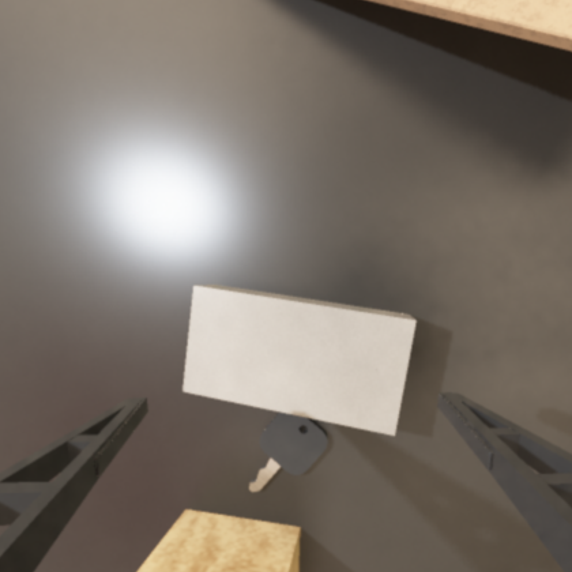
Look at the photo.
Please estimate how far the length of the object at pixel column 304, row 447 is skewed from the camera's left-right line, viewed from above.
52 degrees
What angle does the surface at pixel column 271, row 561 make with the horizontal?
90 degrees
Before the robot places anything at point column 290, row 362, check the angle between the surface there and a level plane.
0 degrees
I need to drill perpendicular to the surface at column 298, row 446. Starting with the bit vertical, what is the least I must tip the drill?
0 degrees
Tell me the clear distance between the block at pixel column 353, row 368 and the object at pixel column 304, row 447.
5 mm
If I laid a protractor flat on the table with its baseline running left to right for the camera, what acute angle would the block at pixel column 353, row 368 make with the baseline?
8 degrees
